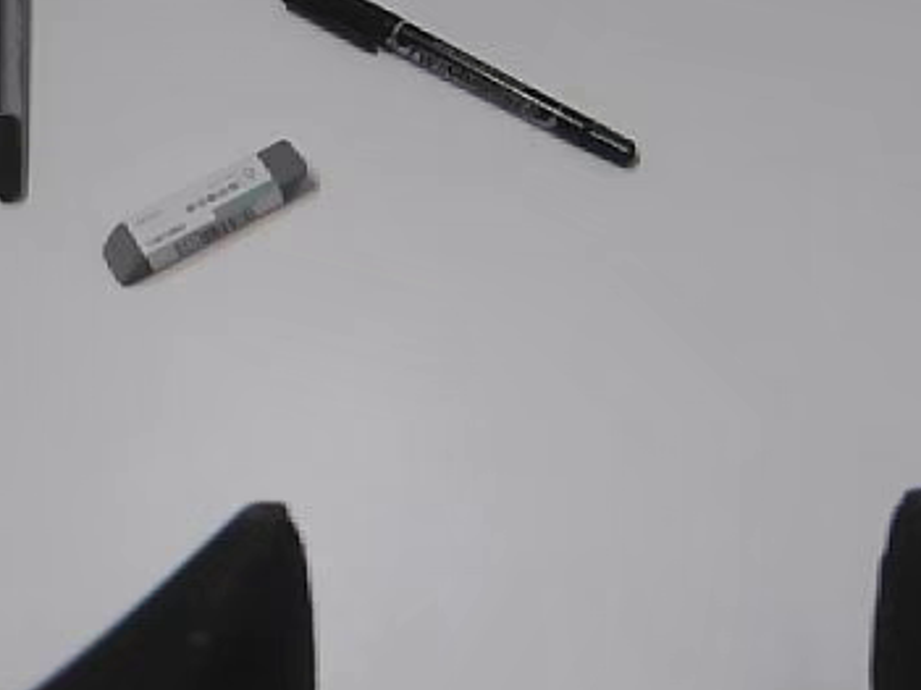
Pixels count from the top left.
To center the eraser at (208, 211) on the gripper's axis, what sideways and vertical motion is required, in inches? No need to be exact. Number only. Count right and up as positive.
-4, -2

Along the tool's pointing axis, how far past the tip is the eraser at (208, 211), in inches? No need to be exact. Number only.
11

